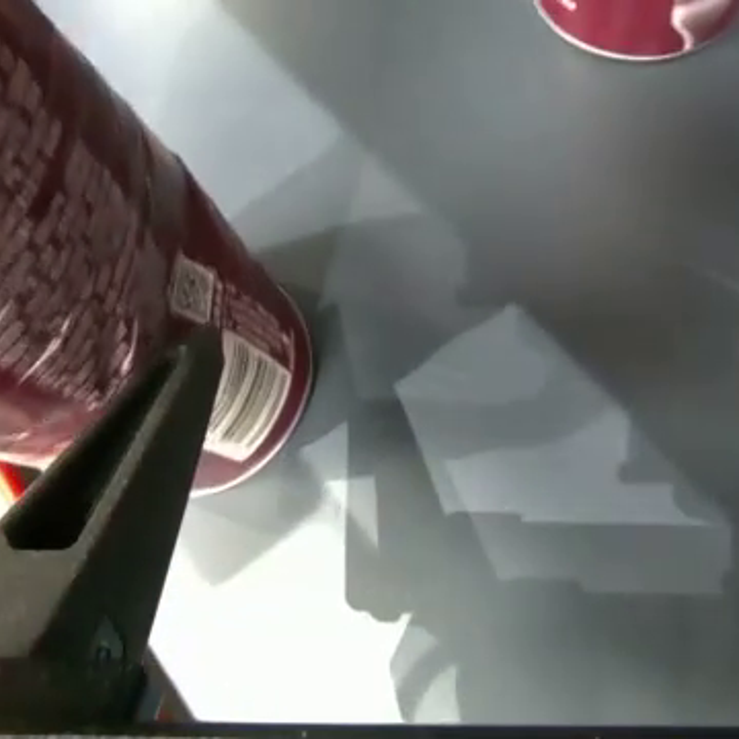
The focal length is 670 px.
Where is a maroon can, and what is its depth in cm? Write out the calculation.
Position in the image: (618, 33)
Endpoints: (555, 30), (723, 30)
Size in the image = 723 - 555 = 168 px
Physical size ≈ 5.2 cm
Distance from the camera = focal length · physical size / size in the image = 670 · 5.2 / 168 = 20.7 cm
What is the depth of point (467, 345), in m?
0.194
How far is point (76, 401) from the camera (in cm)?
10.8
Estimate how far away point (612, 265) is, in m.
0.197
